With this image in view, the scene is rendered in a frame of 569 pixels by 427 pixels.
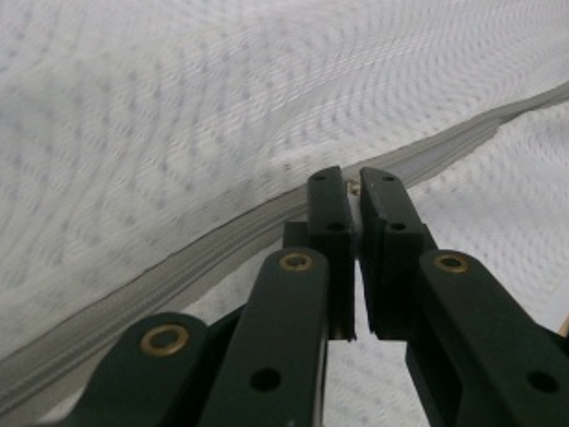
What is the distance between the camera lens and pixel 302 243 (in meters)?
0.090

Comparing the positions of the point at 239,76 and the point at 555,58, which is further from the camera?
the point at 555,58

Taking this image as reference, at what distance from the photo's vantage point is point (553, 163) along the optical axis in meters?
0.203

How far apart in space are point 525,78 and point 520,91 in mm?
10

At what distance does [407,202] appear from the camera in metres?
0.090

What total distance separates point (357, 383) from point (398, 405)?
2.0cm

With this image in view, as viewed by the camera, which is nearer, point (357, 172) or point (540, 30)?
point (357, 172)

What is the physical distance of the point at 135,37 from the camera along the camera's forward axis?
0.111 meters

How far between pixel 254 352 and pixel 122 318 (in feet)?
0.166

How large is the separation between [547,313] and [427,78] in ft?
0.419

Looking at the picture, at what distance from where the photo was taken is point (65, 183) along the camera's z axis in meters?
0.096

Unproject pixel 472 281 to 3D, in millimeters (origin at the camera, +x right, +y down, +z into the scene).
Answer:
(32, 12, 66)

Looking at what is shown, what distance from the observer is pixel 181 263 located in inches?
4.03

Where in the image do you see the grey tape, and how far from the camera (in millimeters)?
[209,259], 105 millimeters

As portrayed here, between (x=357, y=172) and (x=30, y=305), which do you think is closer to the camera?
(x=30, y=305)

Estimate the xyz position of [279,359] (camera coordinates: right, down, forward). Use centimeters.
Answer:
(-0.1, 2.0, 5.5)

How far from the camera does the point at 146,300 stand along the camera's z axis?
0.097 metres

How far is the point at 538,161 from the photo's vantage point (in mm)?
196
